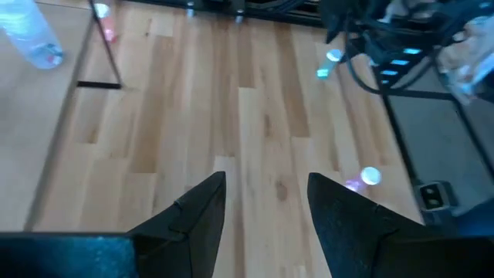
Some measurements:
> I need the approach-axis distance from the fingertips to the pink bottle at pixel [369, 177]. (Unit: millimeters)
239 millimeters.
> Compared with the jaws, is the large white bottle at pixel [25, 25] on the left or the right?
Left.
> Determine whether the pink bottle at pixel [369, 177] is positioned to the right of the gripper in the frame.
Yes.
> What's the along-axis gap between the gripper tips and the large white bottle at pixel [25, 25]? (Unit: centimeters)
13.5 centimeters.
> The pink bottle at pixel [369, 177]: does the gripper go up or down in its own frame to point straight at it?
Down.
